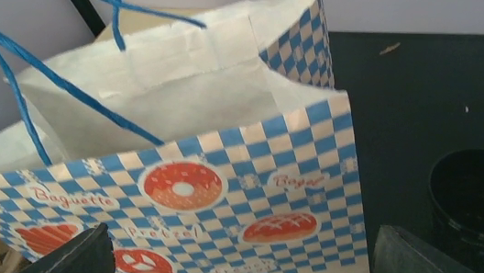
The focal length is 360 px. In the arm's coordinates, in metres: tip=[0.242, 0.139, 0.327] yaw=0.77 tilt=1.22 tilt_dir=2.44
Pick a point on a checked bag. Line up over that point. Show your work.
Checked bag: at (219, 202)
Spot straight below the gripper: below the image
Error right in the image ≈ -0.040 m
Error up in the image ≈ 0.074 m
Image right, in the arm's axes = (cos(yaw), sin(yaw)) = (cos(0.77), sin(0.77)) = (0.718, 0.696)
Image up, in the arm's axes = (-sin(yaw), cos(yaw)) = (-0.696, 0.718)
Move = error right * image right + error up * image up = -0.040 * (0.718, 0.696) + 0.074 * (-0.696, 0.718) = (-0.080, 0.025) m
New position = tip + move = (0.242, 0.139) + (-0.080, 0.025) = (0.162, 0.164) m
Distance to move = sqrt((-0.080)^2 + 0.025^2) = 0.084 m
Already lined up (within 0.02 m)? 0.084 >= 0.02, so no
